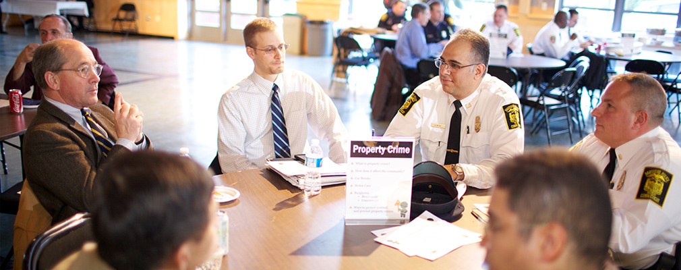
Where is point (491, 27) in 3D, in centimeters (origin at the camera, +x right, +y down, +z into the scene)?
(253, -181, 830)

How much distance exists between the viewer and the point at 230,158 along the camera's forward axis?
2506mm

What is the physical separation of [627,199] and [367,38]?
1079 cm

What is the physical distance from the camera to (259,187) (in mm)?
1970

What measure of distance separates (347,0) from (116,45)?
18.8ft

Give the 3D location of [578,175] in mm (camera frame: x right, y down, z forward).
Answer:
(427, 72, 888)

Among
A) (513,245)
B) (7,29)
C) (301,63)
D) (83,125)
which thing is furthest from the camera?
(7,29)

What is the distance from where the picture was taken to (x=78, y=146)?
6.27 feet

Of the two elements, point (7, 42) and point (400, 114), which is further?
point (7, 42)

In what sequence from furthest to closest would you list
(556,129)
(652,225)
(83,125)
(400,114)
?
1. (556,129)
2. (400,114)
3. (83,125)
4. (652,225)

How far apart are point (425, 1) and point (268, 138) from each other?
796 cm

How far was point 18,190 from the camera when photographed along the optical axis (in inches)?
96.1

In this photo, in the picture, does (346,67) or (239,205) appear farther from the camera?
(346,67)

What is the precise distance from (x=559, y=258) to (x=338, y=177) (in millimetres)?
1203

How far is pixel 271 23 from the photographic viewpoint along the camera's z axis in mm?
2764

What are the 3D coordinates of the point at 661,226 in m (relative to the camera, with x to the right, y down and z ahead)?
(1.06, 0.30, 1.63)

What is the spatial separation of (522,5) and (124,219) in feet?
37.6

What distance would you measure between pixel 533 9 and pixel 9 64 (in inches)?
406

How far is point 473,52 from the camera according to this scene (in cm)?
238

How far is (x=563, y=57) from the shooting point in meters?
7.86

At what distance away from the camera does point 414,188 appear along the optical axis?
187cm

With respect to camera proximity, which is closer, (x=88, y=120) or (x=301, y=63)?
(x=88, y=120)

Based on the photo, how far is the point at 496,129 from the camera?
7.70ft
